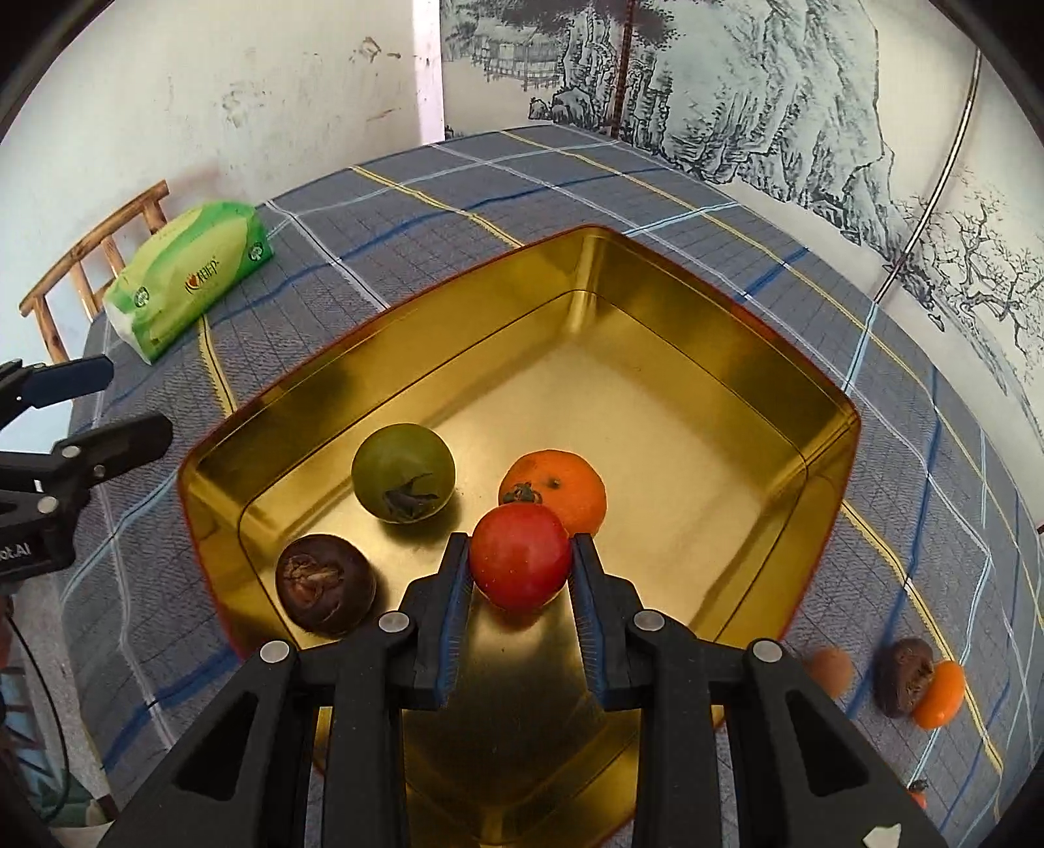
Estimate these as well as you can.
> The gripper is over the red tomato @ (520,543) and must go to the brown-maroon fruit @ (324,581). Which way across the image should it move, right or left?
left
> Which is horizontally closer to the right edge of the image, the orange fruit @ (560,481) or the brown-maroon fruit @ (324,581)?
the orange fruit
